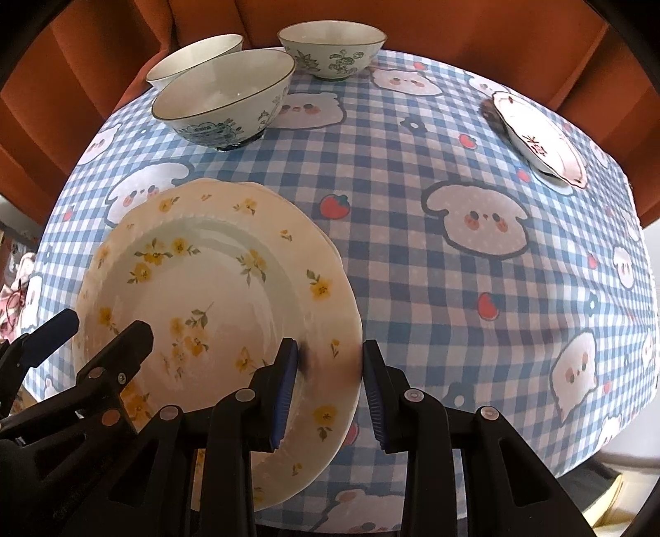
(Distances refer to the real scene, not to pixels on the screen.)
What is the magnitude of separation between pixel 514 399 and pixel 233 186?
25.5 cm

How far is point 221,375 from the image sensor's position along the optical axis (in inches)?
5.31

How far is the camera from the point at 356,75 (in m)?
0.25

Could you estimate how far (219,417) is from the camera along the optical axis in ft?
0.21

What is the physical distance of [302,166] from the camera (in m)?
0.20

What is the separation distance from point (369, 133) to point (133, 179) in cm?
25.2

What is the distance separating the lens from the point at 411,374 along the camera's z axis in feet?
0.50

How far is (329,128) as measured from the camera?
213 millimetres

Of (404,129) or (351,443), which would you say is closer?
(351,443)

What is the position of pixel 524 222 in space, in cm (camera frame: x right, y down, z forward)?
(19.3, -5.9, 19.0)

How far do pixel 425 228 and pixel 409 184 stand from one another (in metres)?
0.04

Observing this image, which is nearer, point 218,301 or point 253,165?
point 218,301

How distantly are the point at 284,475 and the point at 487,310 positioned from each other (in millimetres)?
175

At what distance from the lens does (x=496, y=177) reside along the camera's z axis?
0.20 meters

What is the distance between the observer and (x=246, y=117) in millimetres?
146

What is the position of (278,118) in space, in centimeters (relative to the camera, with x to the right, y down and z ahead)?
(-5.1, -16.8, 21.7)

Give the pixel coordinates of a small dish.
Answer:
(536,141)

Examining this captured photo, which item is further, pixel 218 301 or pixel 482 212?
pixel 482 212
